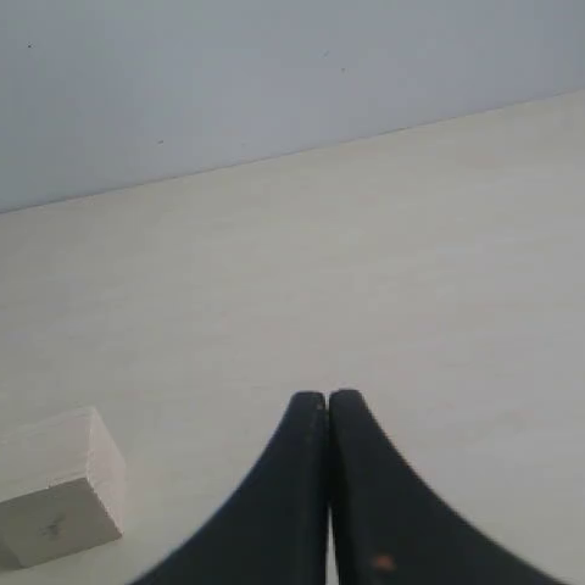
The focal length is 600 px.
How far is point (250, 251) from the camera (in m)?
0.51
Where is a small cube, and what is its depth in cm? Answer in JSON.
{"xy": [57, 485], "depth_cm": 27.9}
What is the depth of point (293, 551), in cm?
6.7
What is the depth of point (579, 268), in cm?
42.6
